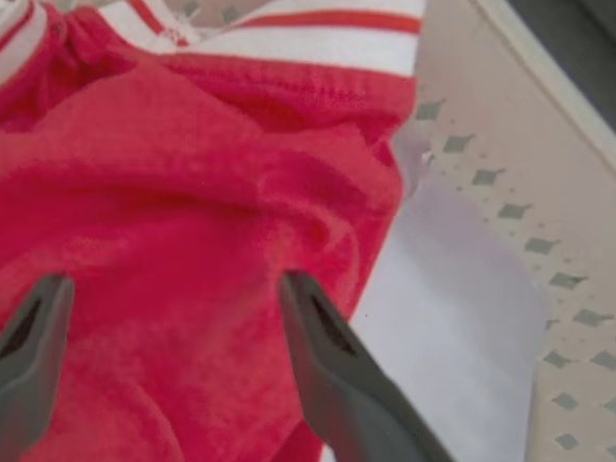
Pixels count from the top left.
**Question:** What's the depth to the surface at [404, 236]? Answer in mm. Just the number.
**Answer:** 185

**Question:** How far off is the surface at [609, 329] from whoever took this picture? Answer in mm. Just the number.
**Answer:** 162

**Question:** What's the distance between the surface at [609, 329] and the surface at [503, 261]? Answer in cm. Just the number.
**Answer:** 3.1

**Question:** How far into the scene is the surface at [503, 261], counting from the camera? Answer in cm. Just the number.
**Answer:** 17.6

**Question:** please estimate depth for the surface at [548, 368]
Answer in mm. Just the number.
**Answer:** 177

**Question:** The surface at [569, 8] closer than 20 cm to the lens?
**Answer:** no

